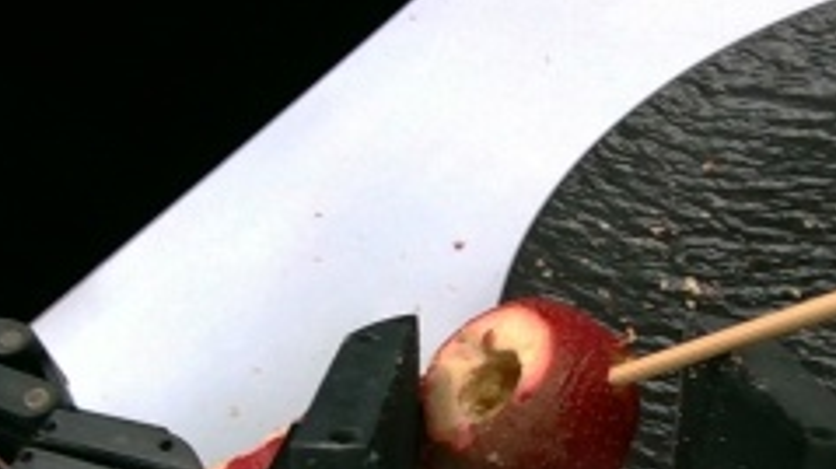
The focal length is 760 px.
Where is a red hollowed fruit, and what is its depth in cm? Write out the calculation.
Location: (533, 418)
Opposite edges: (424, 409), (638, 409)
Size in pixels = 638 − 424 = 214 px
True size ≈ 2.7 cm
Distance from the camera = focal length × true size ÷ size in pixels = 760 × 2.7 ÷ 214 = 9.6 cm
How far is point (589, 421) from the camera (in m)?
0.09
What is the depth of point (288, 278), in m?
0.35
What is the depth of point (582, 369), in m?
0.09
